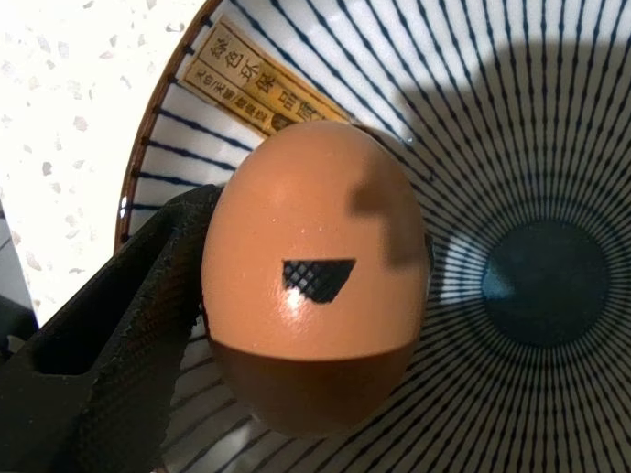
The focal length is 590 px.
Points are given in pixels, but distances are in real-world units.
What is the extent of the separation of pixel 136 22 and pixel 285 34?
42mm

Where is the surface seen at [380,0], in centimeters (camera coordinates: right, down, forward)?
(1.3, -4.8, 12.0)

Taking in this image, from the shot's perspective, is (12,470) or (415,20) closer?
(12,470)

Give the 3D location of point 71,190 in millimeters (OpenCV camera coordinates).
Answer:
(-57, -11, 149)

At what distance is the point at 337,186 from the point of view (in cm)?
9.5

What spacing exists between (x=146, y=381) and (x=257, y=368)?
1.6 cm

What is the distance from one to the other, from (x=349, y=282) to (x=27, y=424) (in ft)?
0.151

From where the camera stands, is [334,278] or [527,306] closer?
[334,278]

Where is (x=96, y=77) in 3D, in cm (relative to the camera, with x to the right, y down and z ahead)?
(-5.0, -3.7, 14.5)

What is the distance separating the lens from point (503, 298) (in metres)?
0.134

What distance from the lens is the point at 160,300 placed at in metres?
0.098

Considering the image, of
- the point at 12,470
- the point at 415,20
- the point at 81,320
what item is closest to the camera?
the point at 12,470

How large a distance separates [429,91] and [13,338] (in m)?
0.752

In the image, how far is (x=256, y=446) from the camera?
13.0cm

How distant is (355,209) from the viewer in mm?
95

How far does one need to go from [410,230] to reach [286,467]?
0.065 metres

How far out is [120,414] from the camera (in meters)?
0.085

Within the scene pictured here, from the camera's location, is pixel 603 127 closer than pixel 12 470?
No

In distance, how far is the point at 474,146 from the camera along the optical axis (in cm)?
13.0

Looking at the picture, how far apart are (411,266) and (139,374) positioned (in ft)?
0.148

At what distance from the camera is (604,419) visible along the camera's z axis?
13.2 cm

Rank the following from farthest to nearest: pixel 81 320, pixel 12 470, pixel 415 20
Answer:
pixel 415 20 > pixel 81 320 > pixel 12 470

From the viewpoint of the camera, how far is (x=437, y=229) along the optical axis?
0.134 m
